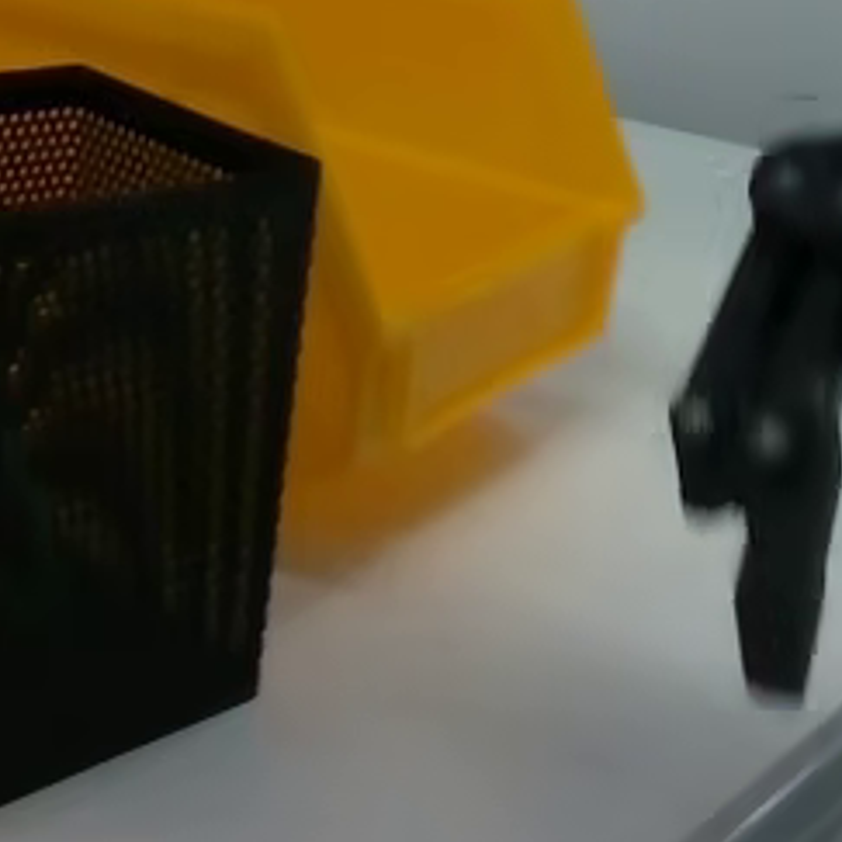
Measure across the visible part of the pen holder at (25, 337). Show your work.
Physical span ≈ 13.5 cm
Edges: (6, 801), (44, 71)
Span in pixels = √((44 − 6)² + (801 − 71)²) = 731 px
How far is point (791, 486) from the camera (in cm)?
30.1
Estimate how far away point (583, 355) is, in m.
0.608
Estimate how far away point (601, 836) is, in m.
0.379
